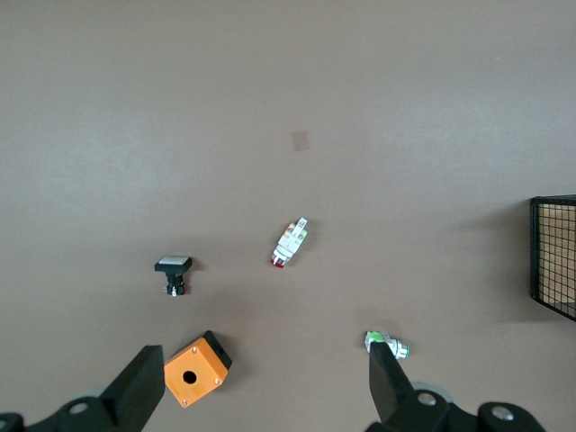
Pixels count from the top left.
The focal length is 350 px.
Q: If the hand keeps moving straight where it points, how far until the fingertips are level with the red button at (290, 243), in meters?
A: 0.367 meters
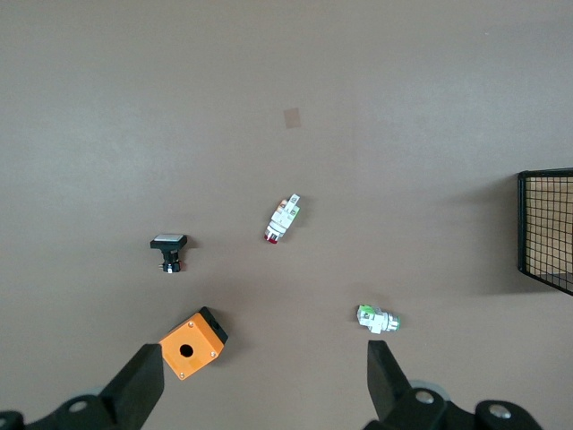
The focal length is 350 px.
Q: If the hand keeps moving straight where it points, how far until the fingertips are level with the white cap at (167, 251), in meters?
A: 0.393 meters
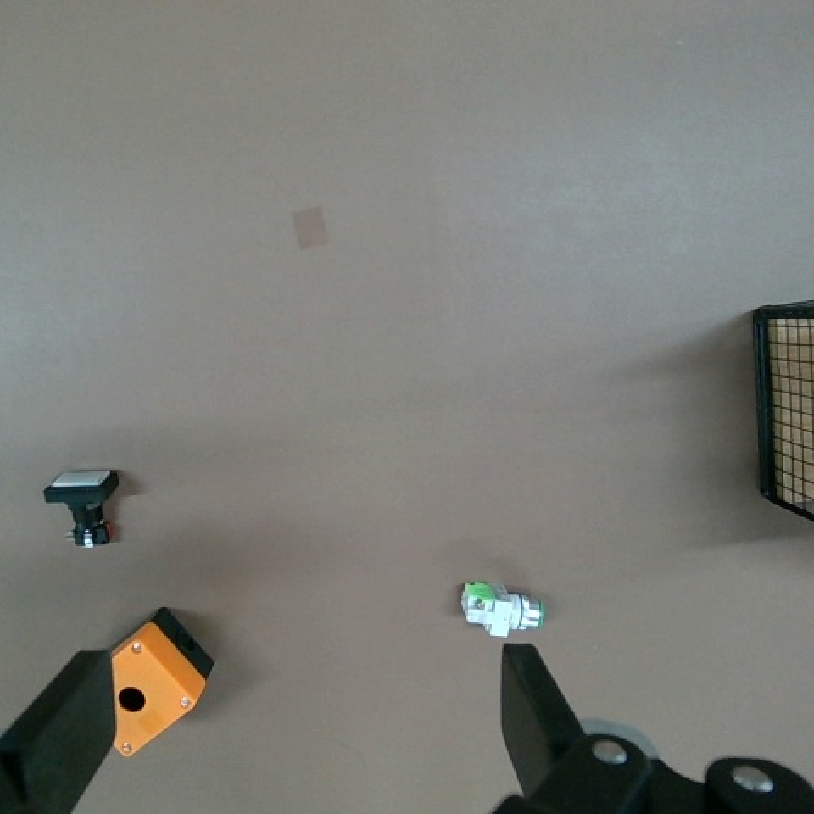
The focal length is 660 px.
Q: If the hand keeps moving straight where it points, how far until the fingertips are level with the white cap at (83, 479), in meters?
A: 0.376 meters
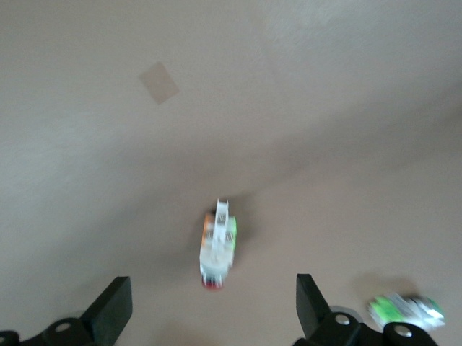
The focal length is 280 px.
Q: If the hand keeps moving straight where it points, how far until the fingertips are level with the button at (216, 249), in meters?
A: 0.091 meters
